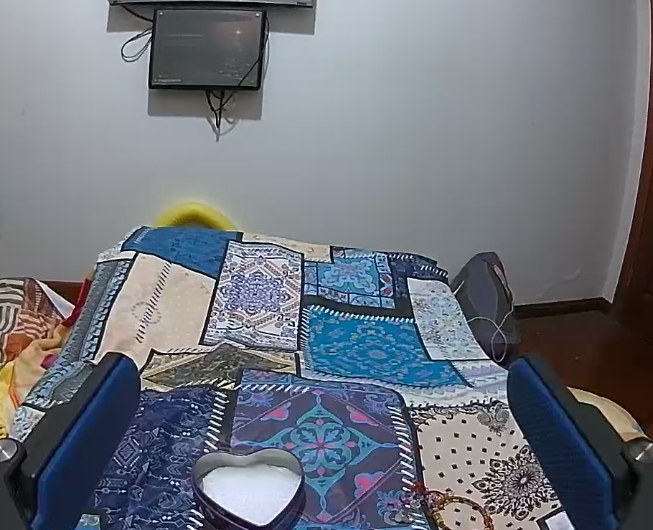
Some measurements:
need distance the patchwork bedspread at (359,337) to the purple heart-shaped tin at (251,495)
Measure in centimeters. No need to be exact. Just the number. 47
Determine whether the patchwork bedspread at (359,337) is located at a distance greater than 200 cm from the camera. nope
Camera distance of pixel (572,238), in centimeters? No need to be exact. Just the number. 191
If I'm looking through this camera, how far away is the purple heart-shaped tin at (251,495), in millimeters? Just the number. 337
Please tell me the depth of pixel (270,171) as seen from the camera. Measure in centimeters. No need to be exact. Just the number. 156
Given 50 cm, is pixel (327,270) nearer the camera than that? nope
